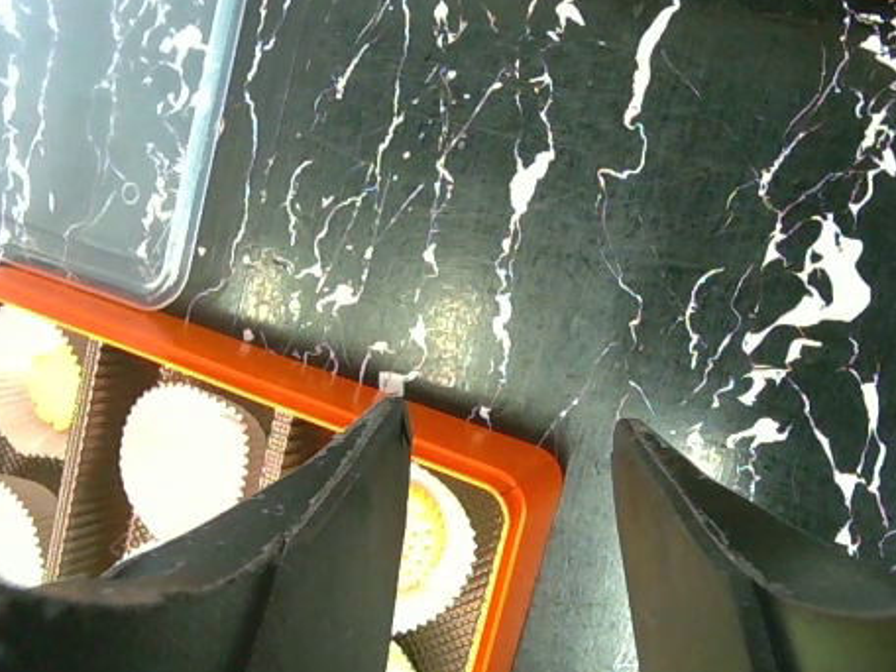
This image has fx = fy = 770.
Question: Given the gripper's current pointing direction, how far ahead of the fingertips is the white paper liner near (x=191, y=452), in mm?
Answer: 97 mm

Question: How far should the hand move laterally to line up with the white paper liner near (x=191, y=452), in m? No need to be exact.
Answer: left 0.14 m

